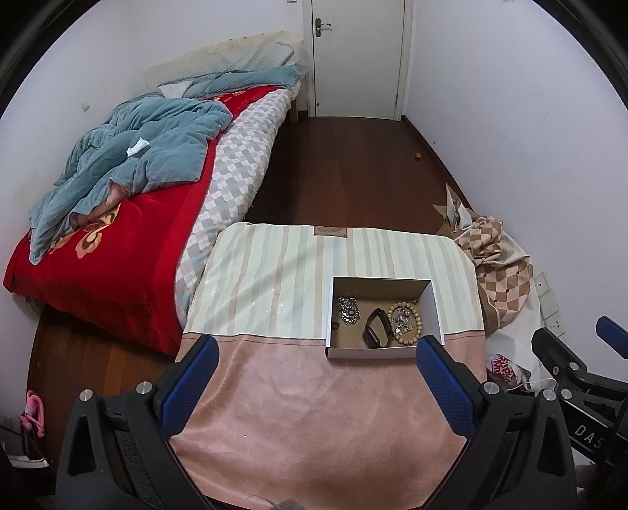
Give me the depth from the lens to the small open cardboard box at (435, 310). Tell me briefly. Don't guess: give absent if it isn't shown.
Roughly 35.2 centimetres from the viewpoint.
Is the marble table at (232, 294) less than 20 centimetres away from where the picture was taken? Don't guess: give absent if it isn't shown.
absent
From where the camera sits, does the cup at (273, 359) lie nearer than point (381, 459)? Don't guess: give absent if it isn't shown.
absent
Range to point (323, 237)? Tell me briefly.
52.1 centimetres from the camera.
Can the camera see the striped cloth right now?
Yes.
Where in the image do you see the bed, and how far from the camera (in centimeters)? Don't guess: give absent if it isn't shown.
(117, 219), 53.0 centimetres
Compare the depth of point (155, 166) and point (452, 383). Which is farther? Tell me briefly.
point (155, 166)
